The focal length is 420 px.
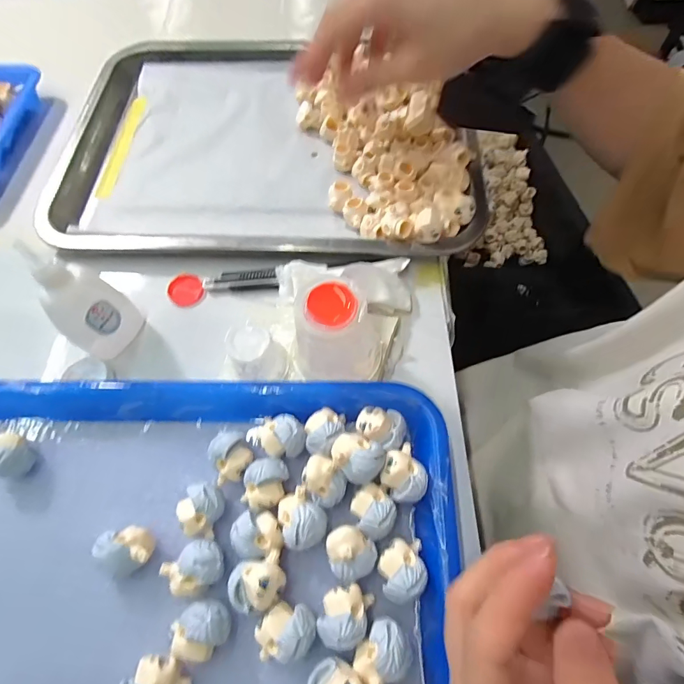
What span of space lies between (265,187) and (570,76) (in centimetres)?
22.9

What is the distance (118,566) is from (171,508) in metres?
0.04

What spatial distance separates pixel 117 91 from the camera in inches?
16.20

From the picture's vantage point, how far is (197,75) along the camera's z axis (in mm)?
418

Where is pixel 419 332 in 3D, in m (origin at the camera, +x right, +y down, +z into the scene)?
(0.054, -0.006, 0.292)

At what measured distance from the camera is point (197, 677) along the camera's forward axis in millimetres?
202

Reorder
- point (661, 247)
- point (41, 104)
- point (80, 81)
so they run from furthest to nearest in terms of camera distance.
1. point (80, 81)
2. point (41, 104)
3. point (661, 247)

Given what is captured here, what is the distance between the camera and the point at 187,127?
386mm

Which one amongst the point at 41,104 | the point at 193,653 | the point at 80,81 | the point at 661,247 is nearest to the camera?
the point at 193,653

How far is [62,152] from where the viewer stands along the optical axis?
391 mm

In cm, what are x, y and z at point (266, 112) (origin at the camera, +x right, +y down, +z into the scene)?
(-7.0, -21.4, 39.1)

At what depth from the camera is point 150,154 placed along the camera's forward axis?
0.38m

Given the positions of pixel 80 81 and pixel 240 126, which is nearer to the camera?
pixel 240 126

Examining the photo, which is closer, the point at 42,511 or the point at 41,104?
the point at 42,511

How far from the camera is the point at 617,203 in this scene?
1.074ft

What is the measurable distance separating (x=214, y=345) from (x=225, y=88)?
27.3cm

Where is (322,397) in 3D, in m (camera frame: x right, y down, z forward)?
(-0.012, 0.033, 0.249)

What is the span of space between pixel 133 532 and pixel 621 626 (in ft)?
0.85

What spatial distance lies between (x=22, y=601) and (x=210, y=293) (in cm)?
20.7

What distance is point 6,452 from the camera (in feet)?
0.77

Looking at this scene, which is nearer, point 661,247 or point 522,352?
point 661,247

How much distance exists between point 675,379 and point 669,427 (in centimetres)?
2.4

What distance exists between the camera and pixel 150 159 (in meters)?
0.37
